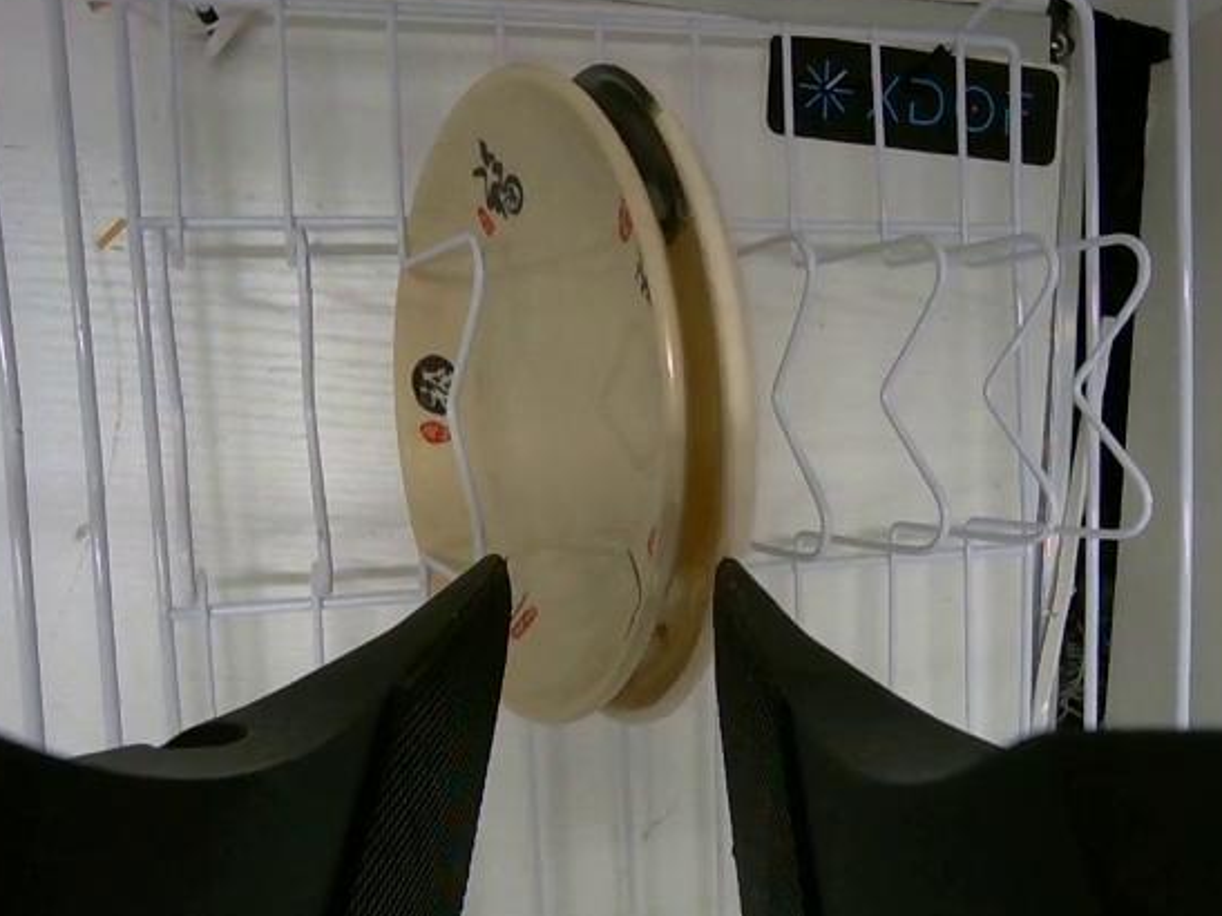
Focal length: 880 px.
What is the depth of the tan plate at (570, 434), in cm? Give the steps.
Actual span ≈ 13.9 cm
Edges: (540, 68), (540, 720)
Apparent span = 720 - 68 = 652 px
Depth = focal length × actual span / apparent span = 880 × 13.9 / 652 = 18.8 cm
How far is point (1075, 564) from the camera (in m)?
0.332
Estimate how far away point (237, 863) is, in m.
0.054
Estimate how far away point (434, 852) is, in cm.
9.6
